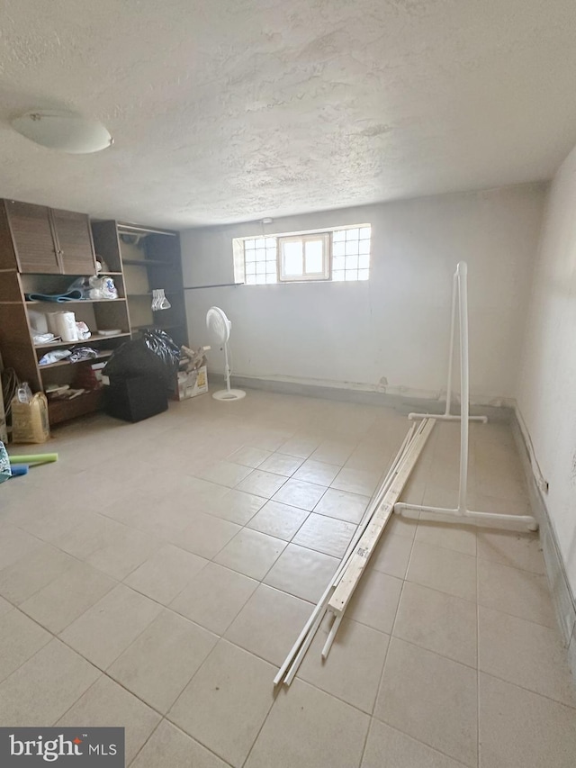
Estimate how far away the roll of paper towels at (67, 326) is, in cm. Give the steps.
Opposite edges: (64, 311), (68, 342)
Actual size ≈ 31.8 cm
Size in the image = √((68 - 64)² + (342 - 311)²) = 31 px
Focal length ≈ 330 px
Depth = focal length · actual size / size in the image = 330 · 31.8 / 31 = 338.5 cm
